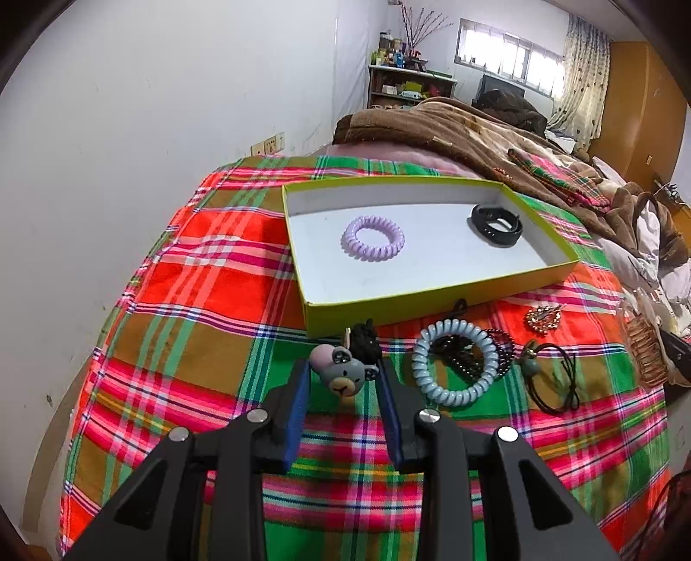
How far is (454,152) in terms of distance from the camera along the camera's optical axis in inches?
16.72

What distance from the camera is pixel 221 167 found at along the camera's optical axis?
334 millimetres

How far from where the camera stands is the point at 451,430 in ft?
0.23

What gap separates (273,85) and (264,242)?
1140 mm

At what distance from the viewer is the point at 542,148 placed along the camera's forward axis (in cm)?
108.0

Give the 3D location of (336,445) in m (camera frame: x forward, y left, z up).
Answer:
(0.123, 0.003, -0.077)

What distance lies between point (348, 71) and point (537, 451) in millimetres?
2100

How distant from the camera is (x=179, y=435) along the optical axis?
0.06m

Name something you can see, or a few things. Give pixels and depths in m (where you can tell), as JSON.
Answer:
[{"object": "rhinestone brooch", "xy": [542, 319], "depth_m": 0.177}, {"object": "grey bear hair tie", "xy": [341, 372]}, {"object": "black wristband", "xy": [496, 225]}, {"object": "yellow-green box", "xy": [432, 297], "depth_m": 0.156}, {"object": "light blue spiral tie", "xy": [454, 365]}, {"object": "purple spiral hair tie", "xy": [372, 237]}]

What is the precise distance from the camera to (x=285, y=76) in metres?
0.91

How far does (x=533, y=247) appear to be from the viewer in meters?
0.24

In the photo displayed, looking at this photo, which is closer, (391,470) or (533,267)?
(391,470)

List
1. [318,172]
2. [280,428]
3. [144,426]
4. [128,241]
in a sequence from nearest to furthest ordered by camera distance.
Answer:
[280,428] < [144,426] < [318,172] < [128,241]

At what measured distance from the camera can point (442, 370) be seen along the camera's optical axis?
0.15 metres

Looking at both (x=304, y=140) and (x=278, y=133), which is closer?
(x=278, y=133)

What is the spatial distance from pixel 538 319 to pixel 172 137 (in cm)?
96.6

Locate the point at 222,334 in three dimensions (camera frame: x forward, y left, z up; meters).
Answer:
(0.159, 0.077, -0.024)

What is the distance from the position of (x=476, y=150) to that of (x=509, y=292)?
49.9 centimetres
